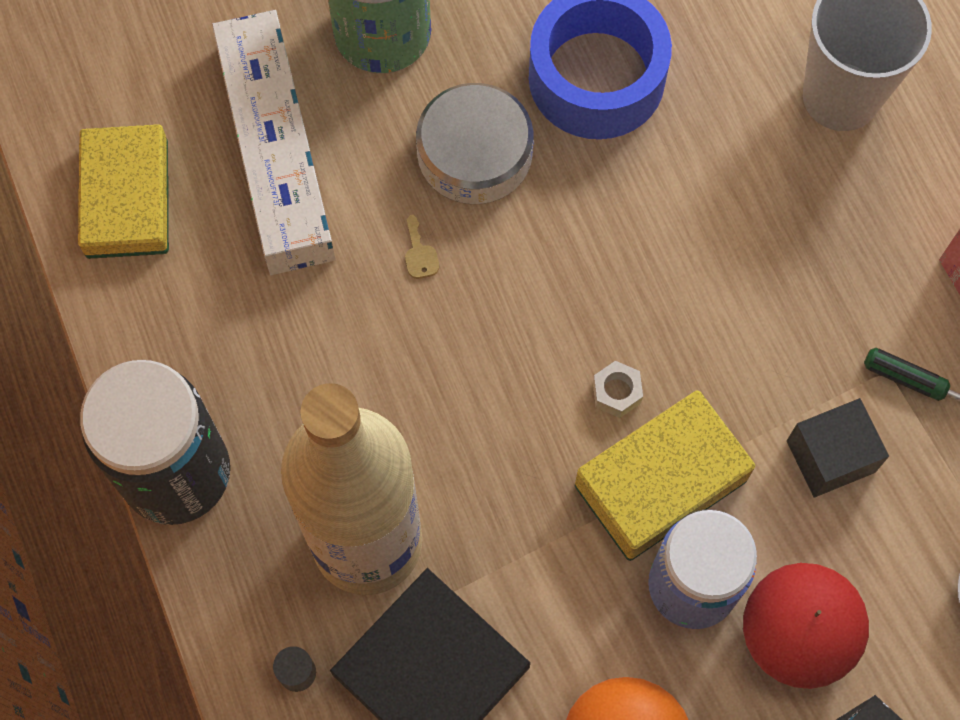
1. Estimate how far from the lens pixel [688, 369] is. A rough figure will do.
1.2 meters
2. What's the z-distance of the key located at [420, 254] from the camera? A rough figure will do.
1.2 meters
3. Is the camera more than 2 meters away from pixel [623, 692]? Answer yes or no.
no
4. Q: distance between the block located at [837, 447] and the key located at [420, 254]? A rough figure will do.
0.3 meters
